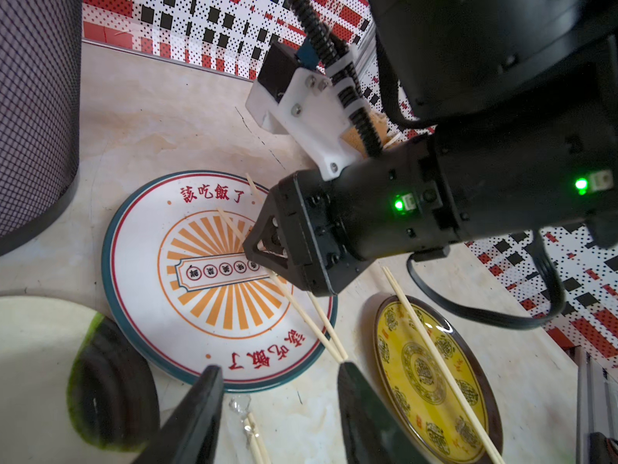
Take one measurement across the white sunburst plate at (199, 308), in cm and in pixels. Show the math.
Physical size ≈ 17.7 cm
Opposite edges: (152, 181), (244, 390)
Apparent size = √((244 − 152)² + (390 − 181)²) = 228 px
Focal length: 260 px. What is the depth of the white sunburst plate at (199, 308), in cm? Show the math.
Depth = focal length × physical size ÷ apparent size = 260 × 17.7 ÷ 228 = 20.2 cm
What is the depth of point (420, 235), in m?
0.125
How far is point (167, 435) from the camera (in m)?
0.064
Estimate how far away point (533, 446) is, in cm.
28.2
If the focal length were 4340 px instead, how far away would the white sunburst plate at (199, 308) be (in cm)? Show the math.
Depth = focal length × physical size ÷ apparent size = 4340 × 17.7 ÷ 228 = 336.9 cm
